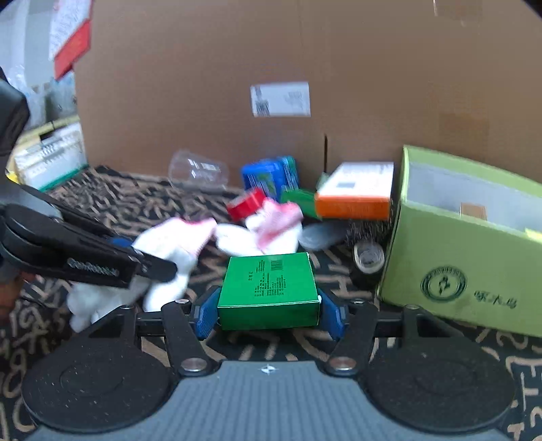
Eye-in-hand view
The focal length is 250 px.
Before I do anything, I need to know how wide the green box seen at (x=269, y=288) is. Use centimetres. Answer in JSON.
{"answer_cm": 5.3}
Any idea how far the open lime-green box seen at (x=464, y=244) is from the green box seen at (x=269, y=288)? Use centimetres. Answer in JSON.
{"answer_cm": 11.9}
